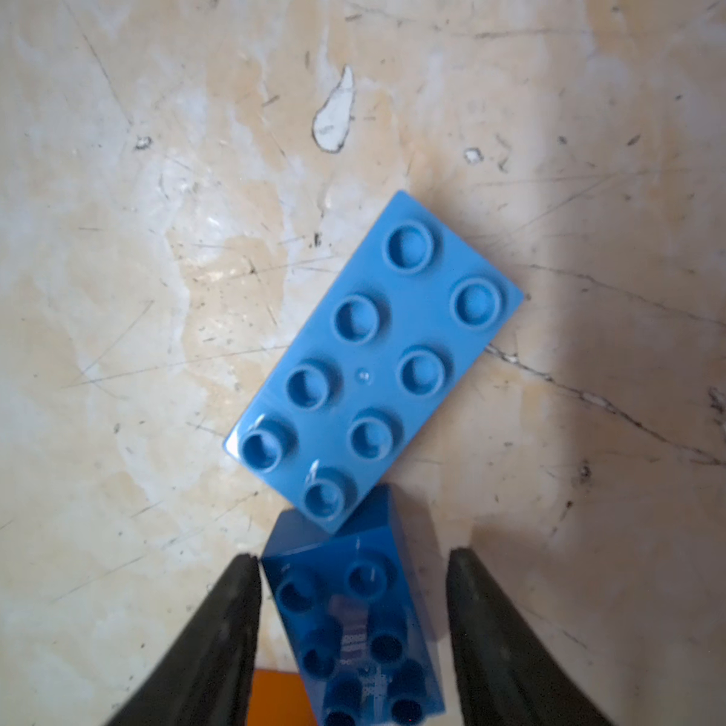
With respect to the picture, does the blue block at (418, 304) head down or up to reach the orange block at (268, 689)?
Down
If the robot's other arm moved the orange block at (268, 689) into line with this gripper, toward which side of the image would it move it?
Right
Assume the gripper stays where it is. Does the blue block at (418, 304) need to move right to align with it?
Nope
